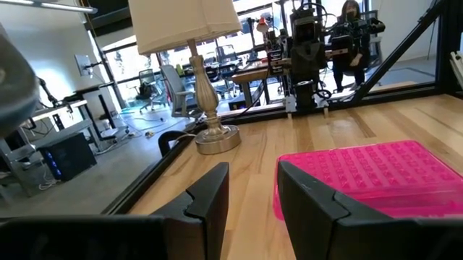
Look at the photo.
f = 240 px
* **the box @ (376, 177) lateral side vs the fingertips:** Right
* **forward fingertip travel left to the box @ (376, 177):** 0.148 m
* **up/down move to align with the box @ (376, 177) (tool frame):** 0.090 m down
